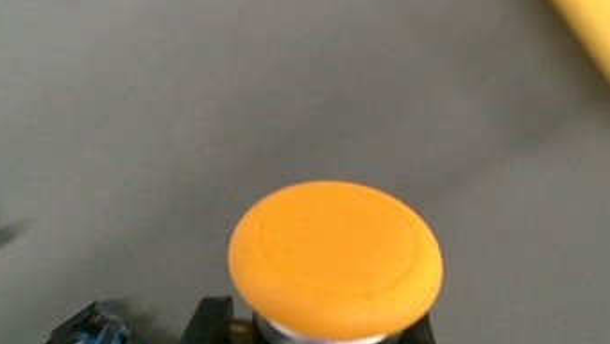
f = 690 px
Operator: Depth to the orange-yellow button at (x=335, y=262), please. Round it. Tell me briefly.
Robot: Somewhere near 12 centimetres.
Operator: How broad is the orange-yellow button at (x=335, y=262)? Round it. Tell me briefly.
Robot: I'd estimate 4 centimetres.
